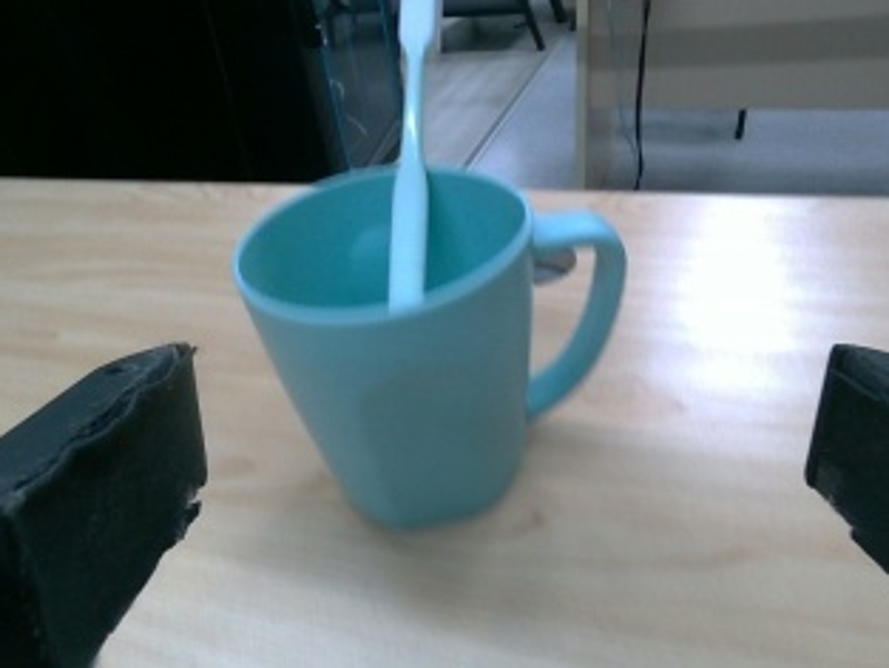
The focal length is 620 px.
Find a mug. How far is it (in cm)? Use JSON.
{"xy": [421, 359], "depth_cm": 15.7}
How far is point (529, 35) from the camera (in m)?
3.272
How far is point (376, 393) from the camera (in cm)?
16.2
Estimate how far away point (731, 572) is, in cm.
18.9
